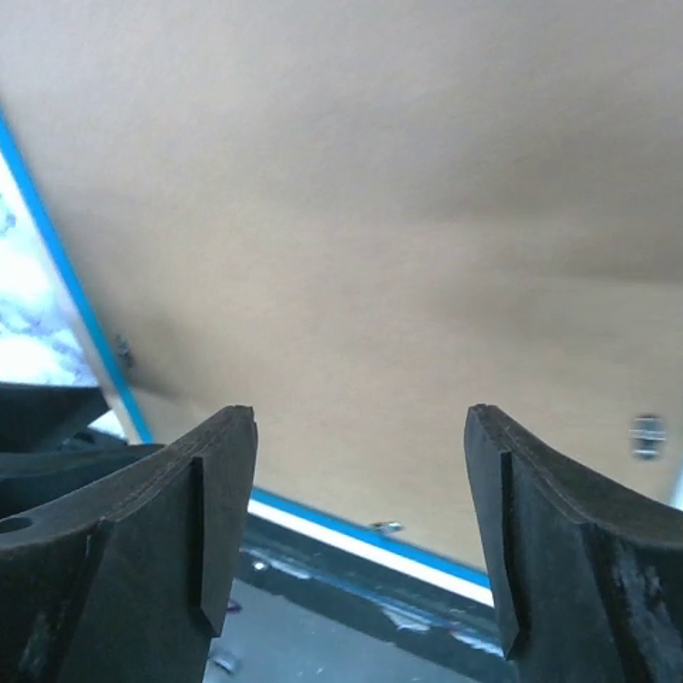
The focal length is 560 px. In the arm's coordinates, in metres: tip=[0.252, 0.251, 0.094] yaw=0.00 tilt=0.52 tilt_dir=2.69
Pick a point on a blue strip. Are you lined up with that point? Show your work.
Blue strip: at (138, 419)
Going straight down, the gripper lands at: (467, 276)
Offset right in the image ≈ -0.225 m
Offset up in the image ≈ -0.169 m
Image right, in the arm's axes = (cos(yaw), sin(yaw)) = (cos(0.00), sin(0.00)) = (1.000, 0.000)
Image up, in the arm's axes = (-sin(yaw), cos(yaw)) = (0.000, 1.000)
Move = offset right * image right + offset up * image up = -0.225 * (1.000, 0.000) + (-0.169) * (0.000, 1.000) = (-0.225, -0.169) m
Goal = tip + move = (0.252, 0.251) + (-0.225, -0.169) = (0.027, 0.082) m
Distance to move = sqrt((-0.225)^2 + (-0.169)^2) = 0.281 m
Lined up (within 0.02 m)? 0.281 >= 0.02, so no
